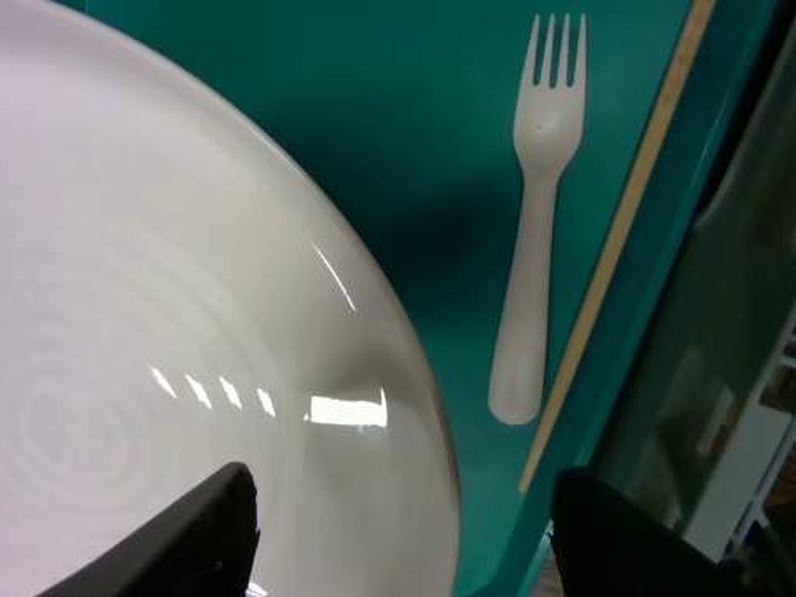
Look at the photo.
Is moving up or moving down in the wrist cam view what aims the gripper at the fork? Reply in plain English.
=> Seen from the hand camera, aiming at the fork calls for a shift up.
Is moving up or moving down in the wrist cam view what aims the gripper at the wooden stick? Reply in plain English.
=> Seen from the hand camera, aiming at the wooden stick calls for a shift up.
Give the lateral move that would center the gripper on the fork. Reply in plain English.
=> The side-to-side move that centers the gripper on the fork is 5.4 cm to the right.
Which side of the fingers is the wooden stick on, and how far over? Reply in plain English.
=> To be in line with the wooden stick, the fingertips should slide 9.6 cm to the right.
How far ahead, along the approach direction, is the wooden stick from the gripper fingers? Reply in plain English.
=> Depth-wise, along the approach, the wooden stick lies in front of the fingers by 13.2 cm.
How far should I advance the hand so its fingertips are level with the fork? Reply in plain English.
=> Along the gripper's pointing direction, the fork lies ahead of the fingertips by 13.9 cm.
